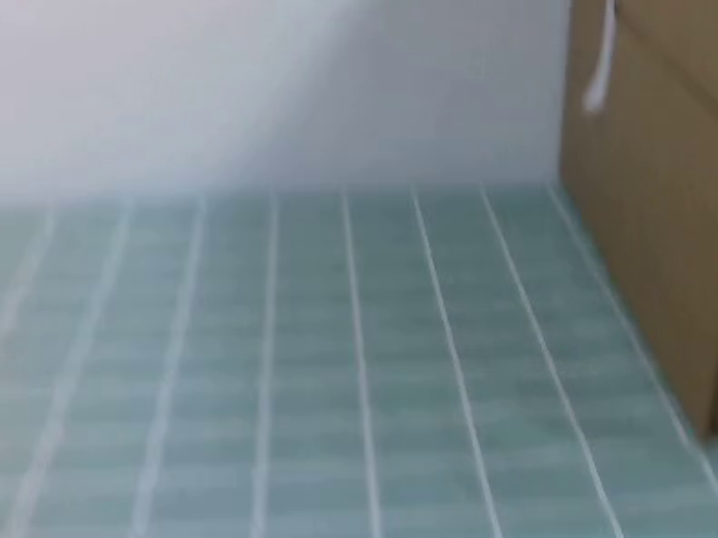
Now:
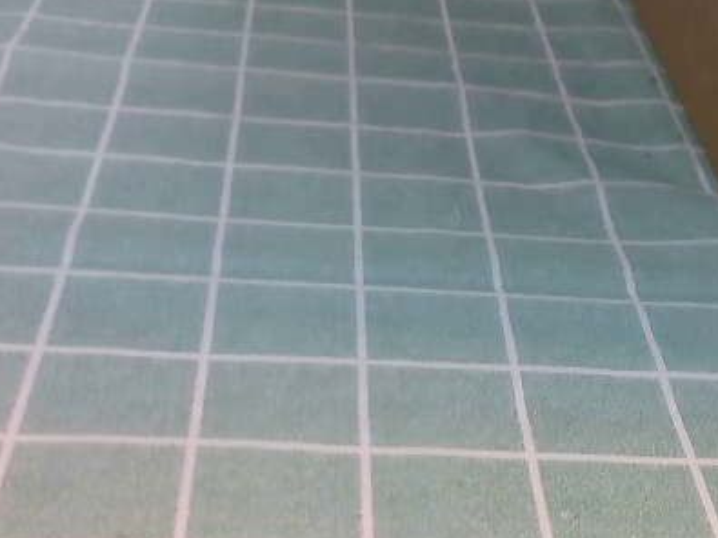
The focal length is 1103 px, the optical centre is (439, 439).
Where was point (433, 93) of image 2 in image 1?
[434, 378]
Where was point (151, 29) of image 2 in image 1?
[185, 350]
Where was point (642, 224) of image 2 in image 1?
[629, 485]
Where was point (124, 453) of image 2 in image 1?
out of view
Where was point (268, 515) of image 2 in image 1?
out of view
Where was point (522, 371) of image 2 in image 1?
out of view
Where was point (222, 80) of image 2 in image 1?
[248, 388]
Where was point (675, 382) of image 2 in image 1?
out of view
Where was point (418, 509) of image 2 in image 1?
out of view
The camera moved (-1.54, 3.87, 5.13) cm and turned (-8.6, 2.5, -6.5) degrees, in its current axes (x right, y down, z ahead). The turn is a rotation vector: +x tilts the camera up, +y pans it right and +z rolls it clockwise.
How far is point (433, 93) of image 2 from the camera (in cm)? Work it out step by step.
Same point in image 1: (434, 378)
Lens distortion: small
Corrected for the turn = (434, 378) rotated by (8.6, -2.5, 6.5) degrees = (402, 207)
Parallax in y = 207 - 93 = 114 px
Pixels from centre = 207 - 439 = -232 px
Depth = (focal length * move down - pixels from centre * move ahead) / parallax = (1103 * 3.87 - (-232) * 5.13) / 114 = (4268.61 - (-1190.16)) / 114 = 5458.77 / 114 = 47.9 cm
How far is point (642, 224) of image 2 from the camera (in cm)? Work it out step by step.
Same point in image 1: (629, 485)
Lens distortion: small
Corrected for the turn = (629, 485) rotated by (8.6, -2.5, 6.5) degrees = (583, 338)
Parallax in y = 338 - 224 = 114 px
Pixels from centre = 338 - 439 = -101 px
Depth = (focal length * move down - pixels from centre * move ahead) / parallax = (1103 * 3.87 - (-101) * 5.13) / 114 = (4268.61 - (-518.13)) / 114 = 4786.74 / 114 = 42.0 cm
